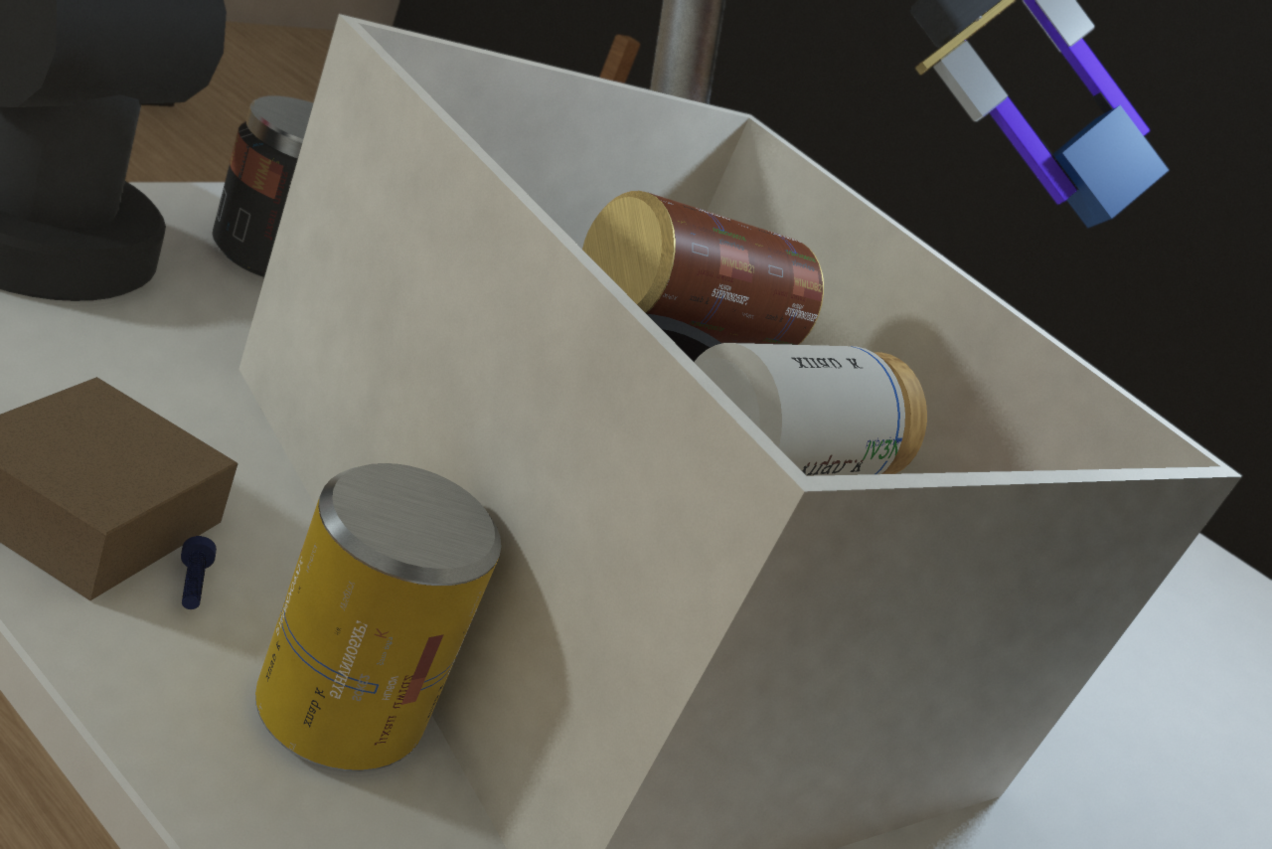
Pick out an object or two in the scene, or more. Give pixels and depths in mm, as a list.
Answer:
- box (103, 485): 533 mm
- can (708, 269): 586 mm

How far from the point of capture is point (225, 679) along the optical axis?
51.9 centimetres

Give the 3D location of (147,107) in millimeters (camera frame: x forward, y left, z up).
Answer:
(2995, 1201, 778)

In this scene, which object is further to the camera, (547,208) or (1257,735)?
(1257,735)

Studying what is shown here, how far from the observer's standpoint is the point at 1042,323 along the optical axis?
3.438m

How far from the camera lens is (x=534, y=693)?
0.487m

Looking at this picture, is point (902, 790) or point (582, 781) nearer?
point (582, 781)

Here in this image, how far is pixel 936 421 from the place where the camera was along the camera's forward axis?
2.271 feet

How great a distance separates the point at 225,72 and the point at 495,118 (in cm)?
303.4

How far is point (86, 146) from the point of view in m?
0.694

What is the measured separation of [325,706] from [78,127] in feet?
1.294

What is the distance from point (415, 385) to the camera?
56.3 centimetres

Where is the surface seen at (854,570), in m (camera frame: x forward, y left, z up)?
(0.424, -0.076, -0.051)

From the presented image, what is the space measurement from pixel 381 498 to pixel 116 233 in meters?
0.361

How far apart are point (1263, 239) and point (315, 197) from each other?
305.2cm

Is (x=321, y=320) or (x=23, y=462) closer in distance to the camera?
(x=23, y=462)

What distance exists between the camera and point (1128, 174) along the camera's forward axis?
0.797 metres

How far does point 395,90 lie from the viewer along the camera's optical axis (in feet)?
1.909
